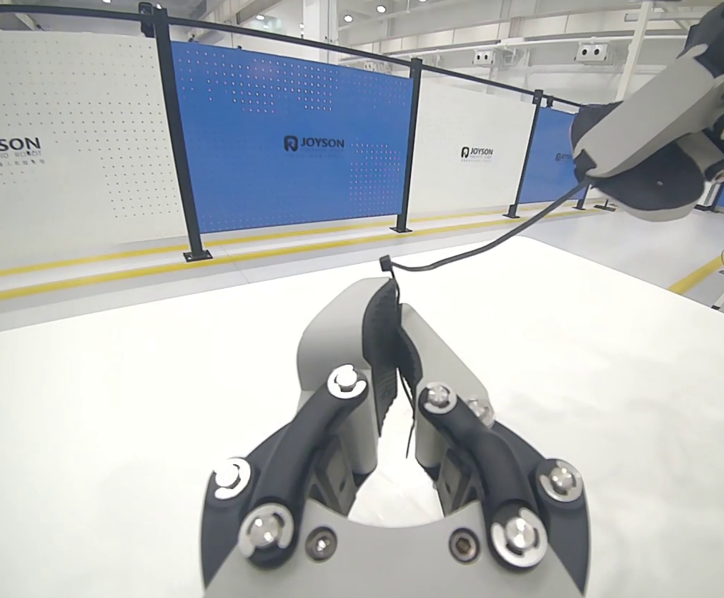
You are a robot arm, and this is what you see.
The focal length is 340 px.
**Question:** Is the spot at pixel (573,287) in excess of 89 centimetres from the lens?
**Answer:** nope

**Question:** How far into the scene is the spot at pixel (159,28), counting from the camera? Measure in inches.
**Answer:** about 60.9 inches

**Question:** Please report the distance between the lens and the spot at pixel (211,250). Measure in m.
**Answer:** about 2.123 metres

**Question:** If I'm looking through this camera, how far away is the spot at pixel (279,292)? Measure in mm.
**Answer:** about 467 millimetres

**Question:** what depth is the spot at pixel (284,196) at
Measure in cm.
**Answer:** about 218.2 centimetres

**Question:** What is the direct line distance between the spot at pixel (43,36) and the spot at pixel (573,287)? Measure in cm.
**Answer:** about 215.9 centimetres

